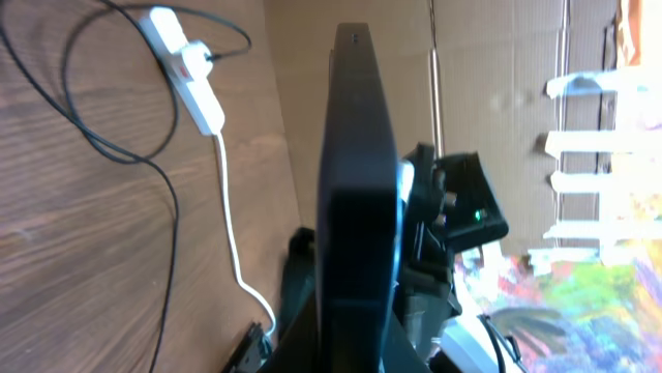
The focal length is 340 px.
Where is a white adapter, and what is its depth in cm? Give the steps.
Pixel: (182, 55)
Opposite edges: (170, 79), (207, 58)
Span in the image = sqrt((207 - 170)^2 + (79 - 58)^2) = 43 px
True span: about 6.5 cm
Depth = focal length * true span / span in the image = 340 * 6.5 / 43 = 51.4 cm
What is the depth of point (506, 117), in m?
0.881
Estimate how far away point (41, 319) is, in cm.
31.9
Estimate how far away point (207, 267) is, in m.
0.577
